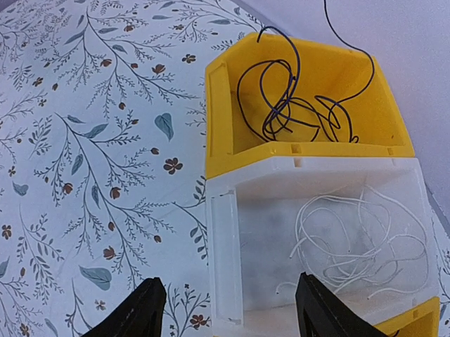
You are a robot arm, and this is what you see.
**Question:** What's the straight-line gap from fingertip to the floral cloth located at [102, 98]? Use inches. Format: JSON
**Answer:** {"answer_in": 9.5}

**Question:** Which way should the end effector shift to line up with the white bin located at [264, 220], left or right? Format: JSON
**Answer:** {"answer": "right"}

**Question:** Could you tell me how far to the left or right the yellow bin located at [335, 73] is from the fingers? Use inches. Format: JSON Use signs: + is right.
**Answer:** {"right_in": 4.6}

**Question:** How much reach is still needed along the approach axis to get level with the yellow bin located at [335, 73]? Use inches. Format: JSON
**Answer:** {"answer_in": 7.2}

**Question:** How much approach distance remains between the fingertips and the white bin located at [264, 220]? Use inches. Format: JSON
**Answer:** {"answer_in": 4.3}

